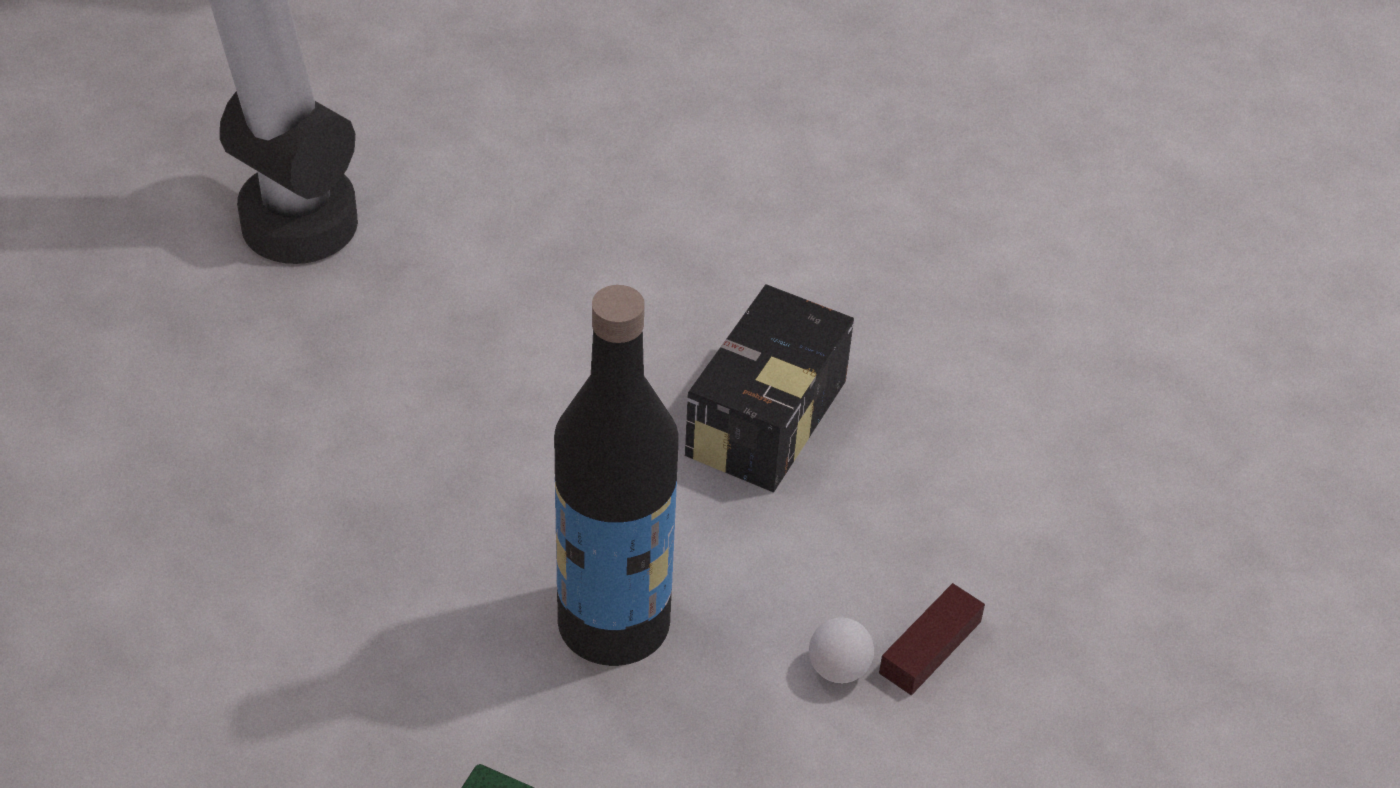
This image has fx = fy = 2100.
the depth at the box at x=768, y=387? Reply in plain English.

Its depth is about 1.47 metres.

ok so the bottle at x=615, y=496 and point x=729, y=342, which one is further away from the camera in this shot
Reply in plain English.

That's point x=729, y=342.

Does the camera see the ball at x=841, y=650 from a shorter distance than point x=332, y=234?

Yes.

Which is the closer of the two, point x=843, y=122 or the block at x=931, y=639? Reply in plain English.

The block at x=931, y=639, it seems.

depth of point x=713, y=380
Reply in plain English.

1.48 metres.

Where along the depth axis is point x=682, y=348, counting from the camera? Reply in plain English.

Close to 1.59 metres.

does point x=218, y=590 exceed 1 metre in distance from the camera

Yes.

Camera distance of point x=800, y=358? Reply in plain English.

I'd say 1.49 metres.

